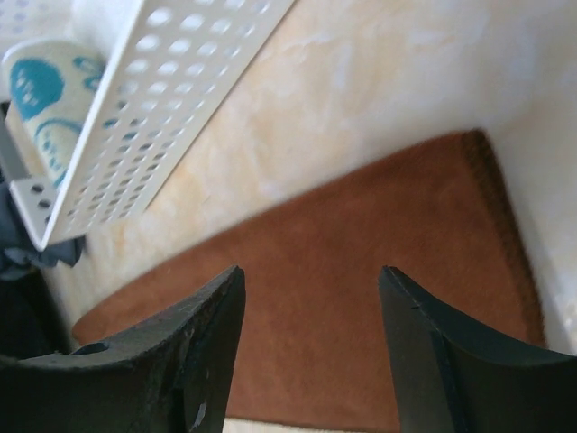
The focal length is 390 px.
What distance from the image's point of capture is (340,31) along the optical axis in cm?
18.9

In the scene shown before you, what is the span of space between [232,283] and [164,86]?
132 millimetres

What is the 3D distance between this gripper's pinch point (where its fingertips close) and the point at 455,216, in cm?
7.0

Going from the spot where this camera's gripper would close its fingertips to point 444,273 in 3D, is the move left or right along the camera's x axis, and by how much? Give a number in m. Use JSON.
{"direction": "right", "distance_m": 0.063}

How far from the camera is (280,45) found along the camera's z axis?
21.7 cm

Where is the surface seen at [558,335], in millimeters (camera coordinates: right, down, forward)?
(111, 49, 149)

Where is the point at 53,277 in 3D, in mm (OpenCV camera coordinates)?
(-351, 92, 616)

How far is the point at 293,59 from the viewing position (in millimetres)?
213

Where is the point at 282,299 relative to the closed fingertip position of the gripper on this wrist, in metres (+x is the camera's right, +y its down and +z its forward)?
(-0.014, 0.033, 0.112)

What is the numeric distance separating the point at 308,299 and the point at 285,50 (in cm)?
14.7

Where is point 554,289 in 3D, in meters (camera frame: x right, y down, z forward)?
(0.107, 0.029, 0.147)

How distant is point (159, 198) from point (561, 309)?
301 millimetres

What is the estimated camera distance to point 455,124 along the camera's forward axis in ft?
0.526

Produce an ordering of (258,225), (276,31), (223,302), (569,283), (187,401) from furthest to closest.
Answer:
(258,225), (276,31), (569,283), (223,302), (187,401)

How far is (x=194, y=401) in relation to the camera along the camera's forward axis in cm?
8.9

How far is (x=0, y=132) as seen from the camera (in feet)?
1.119

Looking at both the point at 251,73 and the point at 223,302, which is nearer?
the point at 223,302

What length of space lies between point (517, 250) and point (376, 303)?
0.080 m

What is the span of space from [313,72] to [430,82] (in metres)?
0.066

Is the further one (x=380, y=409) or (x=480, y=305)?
(x=380, y=409)

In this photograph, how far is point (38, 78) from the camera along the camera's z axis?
30.7 cm

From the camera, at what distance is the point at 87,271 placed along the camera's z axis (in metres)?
0.509

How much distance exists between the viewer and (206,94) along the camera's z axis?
0.237 metres

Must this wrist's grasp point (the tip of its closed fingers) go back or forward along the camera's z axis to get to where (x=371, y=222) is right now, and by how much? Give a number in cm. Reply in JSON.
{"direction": "forward", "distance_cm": 5.1}

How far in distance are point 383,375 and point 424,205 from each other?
10.3cm

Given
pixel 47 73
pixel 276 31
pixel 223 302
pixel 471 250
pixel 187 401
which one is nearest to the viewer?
pixel 187 401

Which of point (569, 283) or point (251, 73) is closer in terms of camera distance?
point (569, 283)
